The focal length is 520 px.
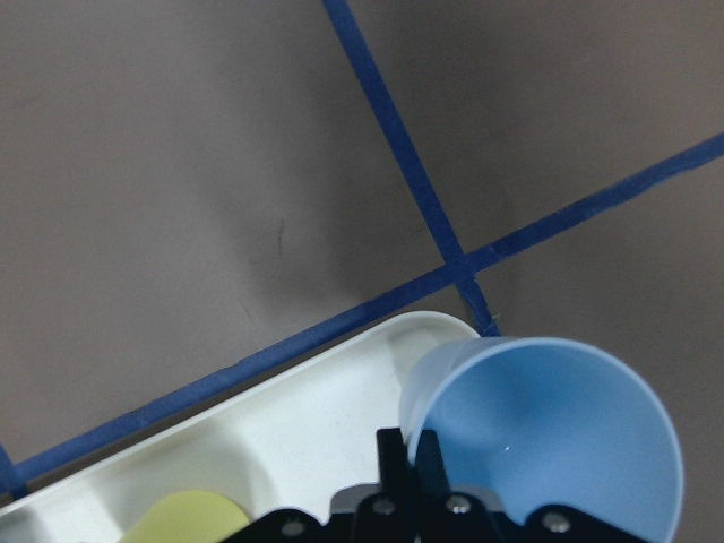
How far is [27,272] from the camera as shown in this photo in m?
0.241

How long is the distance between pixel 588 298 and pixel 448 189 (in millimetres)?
87

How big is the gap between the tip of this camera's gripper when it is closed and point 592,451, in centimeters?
7.4

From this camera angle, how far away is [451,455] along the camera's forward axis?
21.6 centimetres

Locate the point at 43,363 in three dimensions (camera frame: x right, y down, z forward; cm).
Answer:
(-15.1, 4.2, 24.6)

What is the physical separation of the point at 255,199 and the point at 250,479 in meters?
0.135

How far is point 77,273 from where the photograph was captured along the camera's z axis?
242 mm

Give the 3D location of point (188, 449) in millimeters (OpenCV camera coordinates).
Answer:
(-85, 84, 251)

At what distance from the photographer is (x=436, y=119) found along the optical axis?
241 millimetres

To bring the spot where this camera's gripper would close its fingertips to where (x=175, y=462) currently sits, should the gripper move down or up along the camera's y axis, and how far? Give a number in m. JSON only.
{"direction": "down", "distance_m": 0.033}

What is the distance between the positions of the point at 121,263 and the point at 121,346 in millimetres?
40

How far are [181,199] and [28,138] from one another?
2.84 inches

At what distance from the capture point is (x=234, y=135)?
238 millimetres

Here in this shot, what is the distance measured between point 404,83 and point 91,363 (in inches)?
7.71

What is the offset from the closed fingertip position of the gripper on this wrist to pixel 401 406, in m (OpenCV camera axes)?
(0.004, 0.002, 0.073)

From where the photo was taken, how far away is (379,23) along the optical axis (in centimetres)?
23.5

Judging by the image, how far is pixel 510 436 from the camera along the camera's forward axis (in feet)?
0.707

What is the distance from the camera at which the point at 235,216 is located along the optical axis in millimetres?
243

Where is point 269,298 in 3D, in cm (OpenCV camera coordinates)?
(-4.5, 1.2, 24.8)

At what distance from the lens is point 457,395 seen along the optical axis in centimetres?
22.1

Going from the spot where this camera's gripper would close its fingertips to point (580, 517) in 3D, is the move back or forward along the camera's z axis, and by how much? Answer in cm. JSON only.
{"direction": "back", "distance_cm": 5.4}

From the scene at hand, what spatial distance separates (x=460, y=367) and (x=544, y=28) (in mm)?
170
